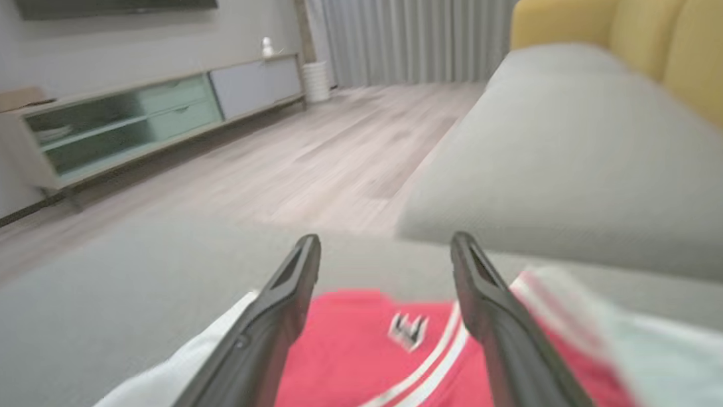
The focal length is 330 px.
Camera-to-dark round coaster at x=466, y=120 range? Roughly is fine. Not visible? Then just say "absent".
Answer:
absent
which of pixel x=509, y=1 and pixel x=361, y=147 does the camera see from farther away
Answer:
pixel x=509, y=1
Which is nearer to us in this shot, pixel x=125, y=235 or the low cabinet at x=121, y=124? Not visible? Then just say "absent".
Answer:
pixel x=125, y=235
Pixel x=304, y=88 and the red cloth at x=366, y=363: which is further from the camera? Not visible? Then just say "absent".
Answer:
pixel x=304, y=88
